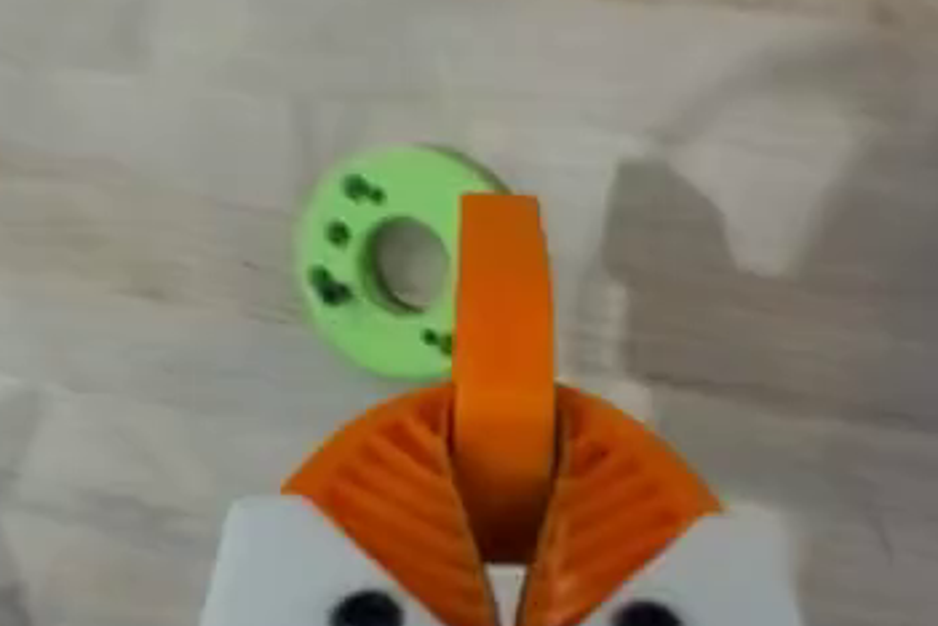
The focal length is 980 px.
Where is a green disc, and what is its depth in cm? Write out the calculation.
Location: (394, 185)
Edges: (355, 361), (417, 148)
Span in the image = √((417 − 355)² + (361 − 148)²) = 222 px
True span ≈ 8.6 cm
Depth = focal length × true span ÷ span in the image = 980 × 8.6 ÷ 222 = 38.0 cm
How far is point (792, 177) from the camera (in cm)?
35.2
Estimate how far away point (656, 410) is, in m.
0.381
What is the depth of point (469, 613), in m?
0.150
